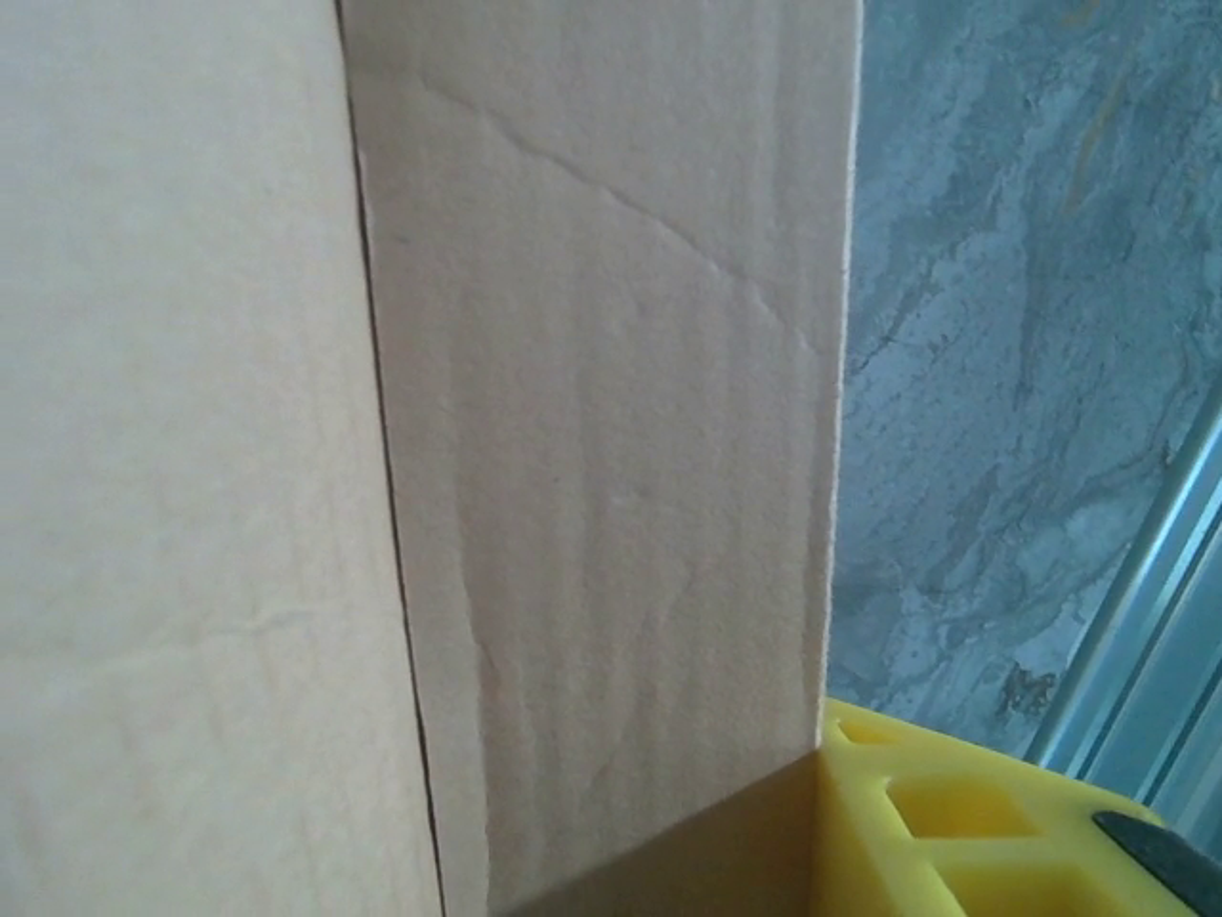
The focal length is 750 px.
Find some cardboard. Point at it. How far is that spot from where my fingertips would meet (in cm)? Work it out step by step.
Where the fingertips would meet: at (630, 741), depth ~ 9.3 cm
Cardboard: at (608, 182), depth ~ 5.4 cm
Forward = object depth - fingertip depth = 5.4 - 9.3 = -3.9 cm
Right of the fingertips ~ -0.2 cm
Down from the fingertips ~ -5.5 cm
Straight-line distance = sqrt(forward**2 + right**2 + down**2) = sqrt((-3.9)**2 + (-0.2)**2 + (-5.5)**2) = 6.7 cm
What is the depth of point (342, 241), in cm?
5.0
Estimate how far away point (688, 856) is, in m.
0.07
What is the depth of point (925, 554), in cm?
19.2
